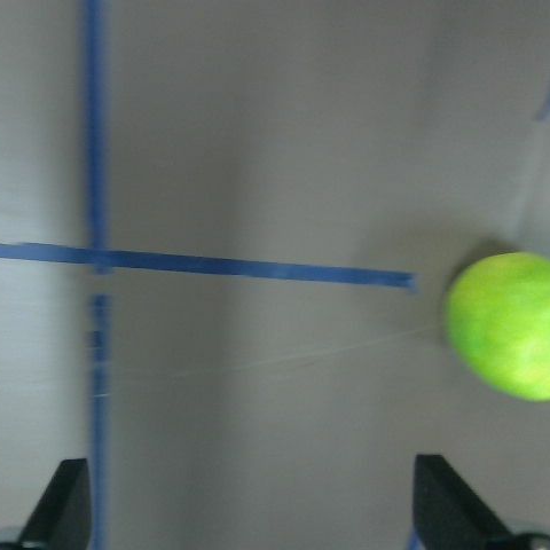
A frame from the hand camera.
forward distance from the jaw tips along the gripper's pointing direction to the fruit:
13.9 cm.
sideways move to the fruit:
Right: 15.6 cm.
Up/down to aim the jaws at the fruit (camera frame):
Up.
